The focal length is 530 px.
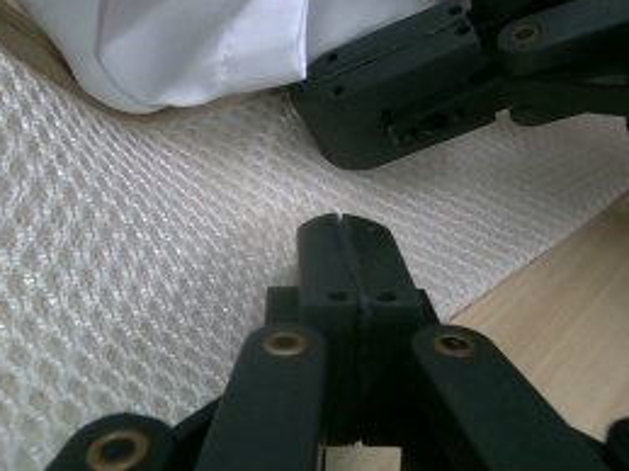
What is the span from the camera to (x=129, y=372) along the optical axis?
93 millimetres

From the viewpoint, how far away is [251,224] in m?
0.122

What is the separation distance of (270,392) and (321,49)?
9.1 centimetres

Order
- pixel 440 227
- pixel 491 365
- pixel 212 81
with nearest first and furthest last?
pixel 491 365 < pixel 212 81 < pixel 440 227

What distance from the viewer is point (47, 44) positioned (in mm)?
106

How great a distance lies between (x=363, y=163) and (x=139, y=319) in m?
0.064

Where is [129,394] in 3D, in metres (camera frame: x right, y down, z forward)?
(-0.032, 0.028, 0.090)

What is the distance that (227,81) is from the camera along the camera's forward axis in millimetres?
117

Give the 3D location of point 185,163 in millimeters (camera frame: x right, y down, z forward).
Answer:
(-30, -17, 122)

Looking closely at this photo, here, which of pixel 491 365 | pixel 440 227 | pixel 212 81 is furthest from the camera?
pixel 440 227

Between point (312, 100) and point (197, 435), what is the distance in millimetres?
79

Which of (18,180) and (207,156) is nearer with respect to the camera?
(18,180)

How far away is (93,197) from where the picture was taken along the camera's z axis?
0.099m

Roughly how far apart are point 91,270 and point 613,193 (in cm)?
16.0

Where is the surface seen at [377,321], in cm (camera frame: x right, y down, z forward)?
(0.9, 1.2, 7.5)

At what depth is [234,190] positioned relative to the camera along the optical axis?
4.93 inches

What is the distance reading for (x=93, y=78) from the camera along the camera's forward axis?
11.1 centimetres

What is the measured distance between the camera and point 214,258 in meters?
0.114

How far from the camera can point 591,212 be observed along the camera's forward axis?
16.5 cm

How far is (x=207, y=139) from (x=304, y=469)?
0.092m

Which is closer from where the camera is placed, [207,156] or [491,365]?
[491,365]
